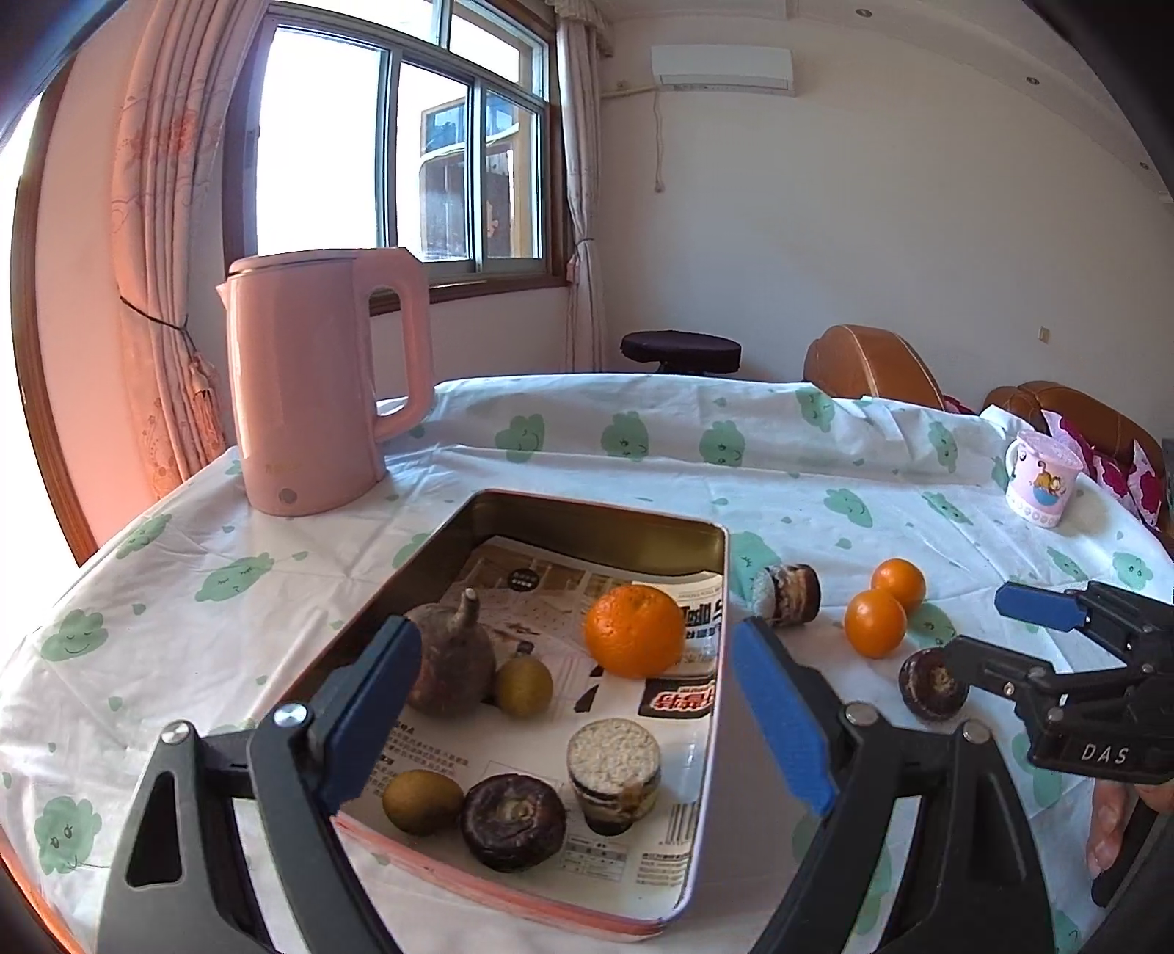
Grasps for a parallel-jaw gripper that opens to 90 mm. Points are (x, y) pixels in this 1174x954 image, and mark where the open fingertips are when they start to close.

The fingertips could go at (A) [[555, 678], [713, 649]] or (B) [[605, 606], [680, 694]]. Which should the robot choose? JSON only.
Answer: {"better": "B", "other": "blocked"}

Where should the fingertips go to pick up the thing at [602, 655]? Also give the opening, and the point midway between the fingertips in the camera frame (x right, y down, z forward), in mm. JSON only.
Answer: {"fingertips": [[583, 603], [668, 716]], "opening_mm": 80, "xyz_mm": [22, 71, 199]}

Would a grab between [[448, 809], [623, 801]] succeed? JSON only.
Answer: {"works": false, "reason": "finger_hits_object"}

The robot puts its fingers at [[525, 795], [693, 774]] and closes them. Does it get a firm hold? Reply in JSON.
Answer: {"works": true}

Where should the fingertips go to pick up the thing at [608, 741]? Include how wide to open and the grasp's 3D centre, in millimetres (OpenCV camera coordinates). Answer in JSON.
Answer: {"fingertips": [[537, 779], [684, 781]], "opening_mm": 55, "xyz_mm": [14, 104, 144]}

